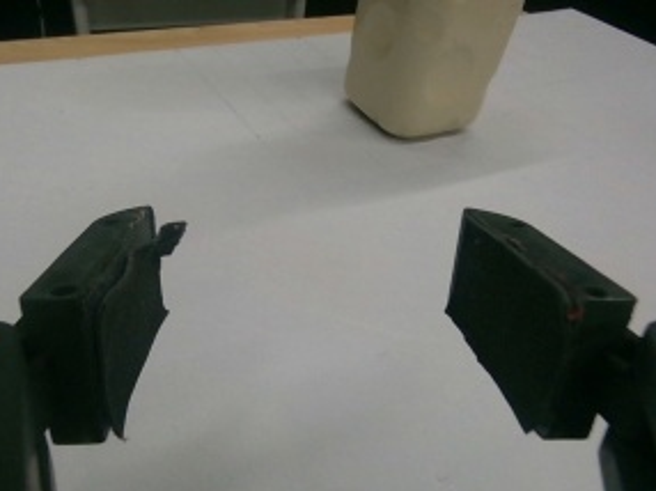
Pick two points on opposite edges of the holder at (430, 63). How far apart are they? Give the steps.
Real size ≈ 9.8 cm
Edges: (347, 69), (496, 69)
Size in pixels = 496 - 347 = 149 px
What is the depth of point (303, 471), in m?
0.171
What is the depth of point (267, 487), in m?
0.166
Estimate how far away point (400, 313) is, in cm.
22.9
